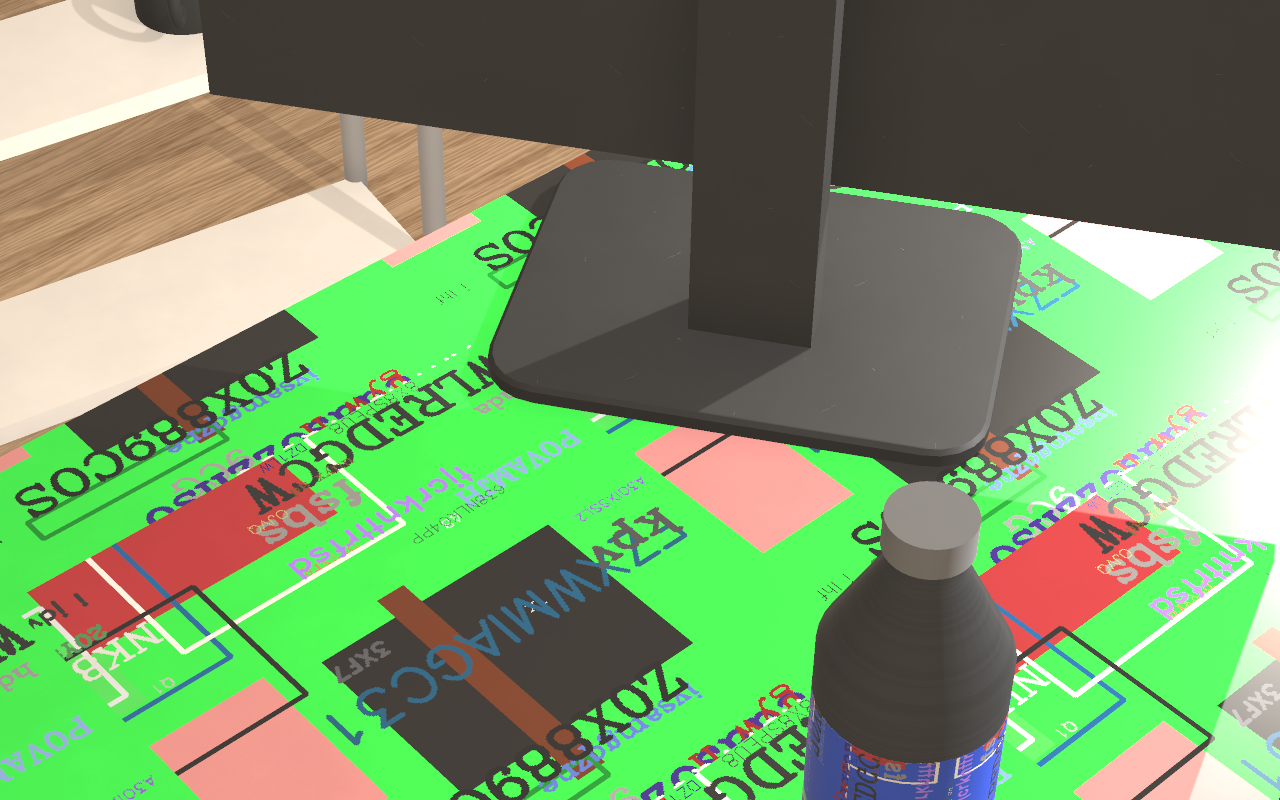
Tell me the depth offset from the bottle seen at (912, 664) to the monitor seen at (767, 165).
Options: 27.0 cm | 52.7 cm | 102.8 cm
27.0 cm
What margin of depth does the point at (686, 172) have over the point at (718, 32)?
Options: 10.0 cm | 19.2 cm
19.2 cm
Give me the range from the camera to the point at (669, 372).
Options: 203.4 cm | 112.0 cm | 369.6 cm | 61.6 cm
112.0 cm
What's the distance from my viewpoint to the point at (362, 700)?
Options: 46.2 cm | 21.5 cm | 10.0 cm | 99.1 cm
99.1 cm
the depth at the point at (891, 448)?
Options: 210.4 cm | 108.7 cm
108.7 cm
